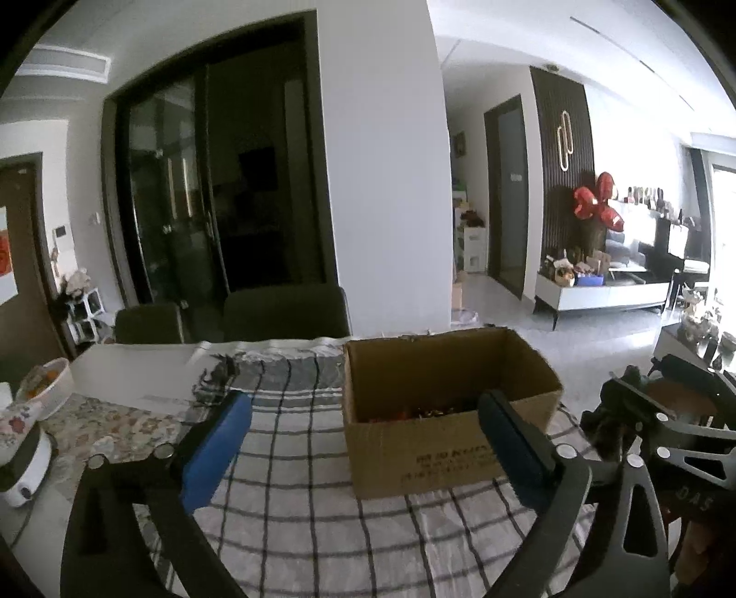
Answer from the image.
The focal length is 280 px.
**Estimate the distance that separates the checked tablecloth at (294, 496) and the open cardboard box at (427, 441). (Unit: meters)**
~0.20 meters

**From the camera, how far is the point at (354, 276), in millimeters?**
Somewhere near 1418 millimeters.

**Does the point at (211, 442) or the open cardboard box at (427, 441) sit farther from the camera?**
My answer is the open cardboard box at (427, 441).

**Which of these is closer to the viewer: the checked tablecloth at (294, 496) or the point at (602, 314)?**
Pretty sure it's the checked tablecloth at (294, 496).

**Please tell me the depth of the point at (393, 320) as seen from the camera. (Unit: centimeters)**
152 centimeters.

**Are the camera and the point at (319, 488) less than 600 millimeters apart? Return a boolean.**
True

